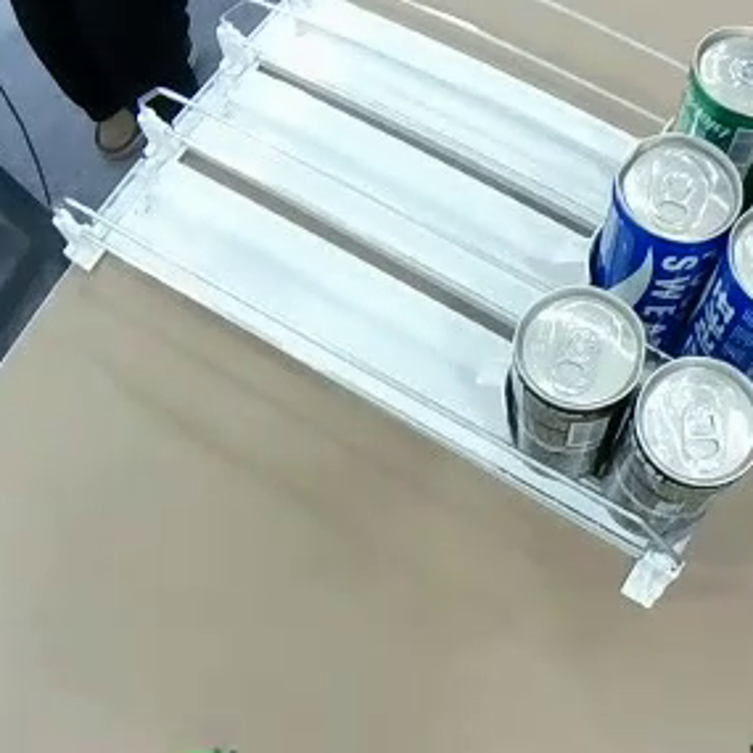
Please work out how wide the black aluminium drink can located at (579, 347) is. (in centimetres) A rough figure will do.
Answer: about 5 cm
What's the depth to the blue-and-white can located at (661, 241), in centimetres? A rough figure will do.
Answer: about 36 cm
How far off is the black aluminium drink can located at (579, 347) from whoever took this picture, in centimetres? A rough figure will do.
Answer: about 36 cm
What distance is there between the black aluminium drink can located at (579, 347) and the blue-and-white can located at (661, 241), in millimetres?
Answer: about 54 mm
